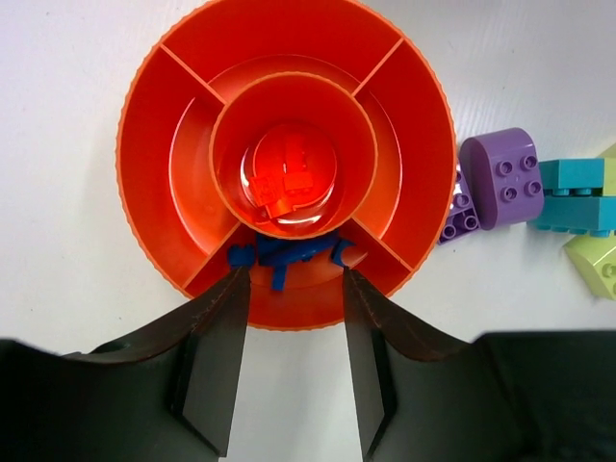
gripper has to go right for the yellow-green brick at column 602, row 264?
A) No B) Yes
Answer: B)
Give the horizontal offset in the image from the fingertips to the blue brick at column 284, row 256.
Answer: 0.3 inches to the left
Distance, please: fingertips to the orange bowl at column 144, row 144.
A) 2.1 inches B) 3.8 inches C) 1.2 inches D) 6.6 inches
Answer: B)
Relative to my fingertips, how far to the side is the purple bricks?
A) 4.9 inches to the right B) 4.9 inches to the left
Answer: A)
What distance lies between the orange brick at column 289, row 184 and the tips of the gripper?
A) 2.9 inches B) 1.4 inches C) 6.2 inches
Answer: A)
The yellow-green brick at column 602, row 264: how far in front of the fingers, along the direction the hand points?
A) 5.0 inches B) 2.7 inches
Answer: B)
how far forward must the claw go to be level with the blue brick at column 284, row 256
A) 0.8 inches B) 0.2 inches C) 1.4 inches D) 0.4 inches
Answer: C)
